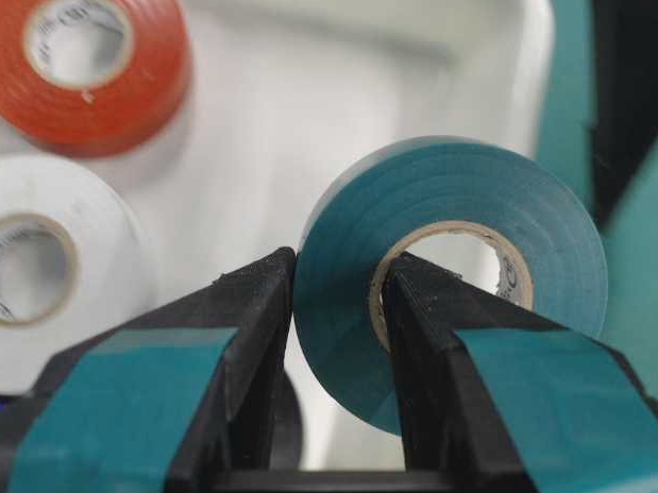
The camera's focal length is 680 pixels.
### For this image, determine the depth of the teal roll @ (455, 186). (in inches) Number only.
5.2

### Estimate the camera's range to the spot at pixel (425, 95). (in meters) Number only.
0.255

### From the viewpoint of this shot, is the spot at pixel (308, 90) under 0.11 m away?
No

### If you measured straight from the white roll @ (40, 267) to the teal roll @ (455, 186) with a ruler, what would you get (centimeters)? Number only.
15.7

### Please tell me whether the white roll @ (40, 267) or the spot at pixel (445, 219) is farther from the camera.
white roll @ (40, 267)

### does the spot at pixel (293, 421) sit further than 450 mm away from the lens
No

